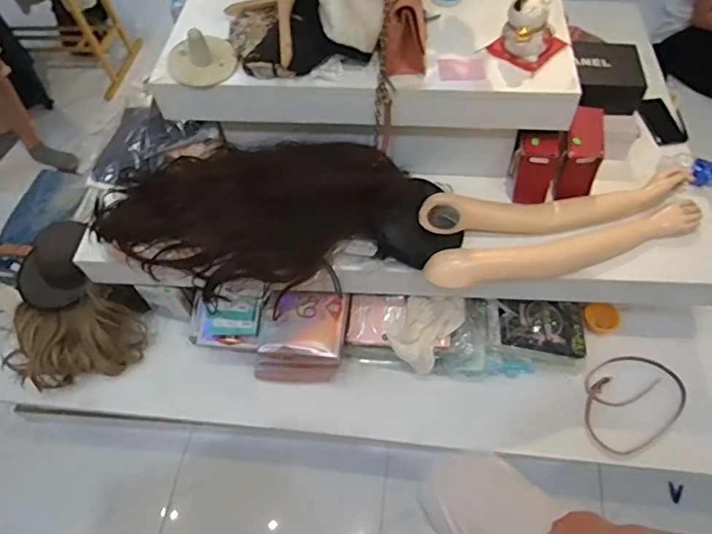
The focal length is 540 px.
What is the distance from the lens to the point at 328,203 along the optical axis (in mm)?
1162

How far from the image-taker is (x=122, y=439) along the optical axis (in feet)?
5.680

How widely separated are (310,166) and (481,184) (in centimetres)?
46.5

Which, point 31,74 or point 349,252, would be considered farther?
point 31,74

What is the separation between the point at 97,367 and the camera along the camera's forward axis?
135.0 cm

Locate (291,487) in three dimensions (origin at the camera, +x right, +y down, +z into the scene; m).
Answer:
(-0.176, 0.600, 1.492)

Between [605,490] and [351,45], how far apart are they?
1.280m

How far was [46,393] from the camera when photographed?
1.356m

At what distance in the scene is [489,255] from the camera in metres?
1.164

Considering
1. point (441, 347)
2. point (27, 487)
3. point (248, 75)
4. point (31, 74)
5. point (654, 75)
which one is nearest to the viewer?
point (248, 75)

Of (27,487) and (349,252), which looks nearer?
(349,252)

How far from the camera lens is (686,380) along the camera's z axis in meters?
1.279

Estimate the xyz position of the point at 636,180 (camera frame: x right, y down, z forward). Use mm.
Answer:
(699, -217, 1332)

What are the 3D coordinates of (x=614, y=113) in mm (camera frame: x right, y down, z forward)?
(637, -377, 1315)

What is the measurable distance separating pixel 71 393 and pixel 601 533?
1.249 m

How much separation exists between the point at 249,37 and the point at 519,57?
0.570 meters

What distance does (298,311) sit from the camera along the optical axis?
4.190ft

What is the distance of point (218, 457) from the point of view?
155.2cm

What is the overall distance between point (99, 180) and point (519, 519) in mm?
1192

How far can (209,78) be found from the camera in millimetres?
1118

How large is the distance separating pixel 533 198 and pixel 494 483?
2.546ft

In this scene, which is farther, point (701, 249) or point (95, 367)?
point (95, 367)

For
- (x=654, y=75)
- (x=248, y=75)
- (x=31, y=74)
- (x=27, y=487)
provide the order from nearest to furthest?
1. (x=248, y=75)
2. (x=654, y=75)
3. (x=27, y=487)
4. (x=31, y=74)
